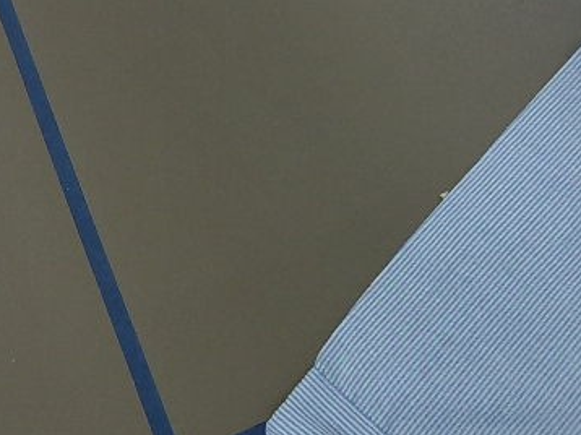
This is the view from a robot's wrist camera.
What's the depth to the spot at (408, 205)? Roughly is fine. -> That's 16 inches.
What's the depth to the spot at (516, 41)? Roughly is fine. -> That's 17 inches.
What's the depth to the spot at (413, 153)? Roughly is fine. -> That's 17 inches.
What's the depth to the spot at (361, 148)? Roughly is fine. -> That's 17 inches.
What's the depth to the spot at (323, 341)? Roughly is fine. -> That's 16 inches.
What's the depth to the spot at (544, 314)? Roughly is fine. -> That's 16 inches.
